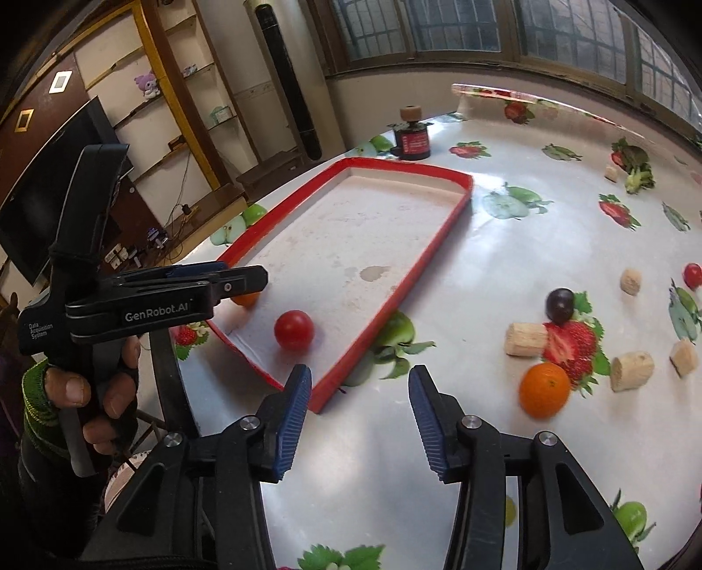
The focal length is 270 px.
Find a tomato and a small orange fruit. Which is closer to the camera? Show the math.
Tomato: pixel (293, 329), depth: about 19.7 cm
Small orange fruit: pixel (544, 388), depth: about 12.5 cm
Depths: 12.5 < 19.7
Answer: small orange fruit
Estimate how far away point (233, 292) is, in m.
0.156
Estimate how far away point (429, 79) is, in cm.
111.1
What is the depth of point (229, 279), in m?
0.150
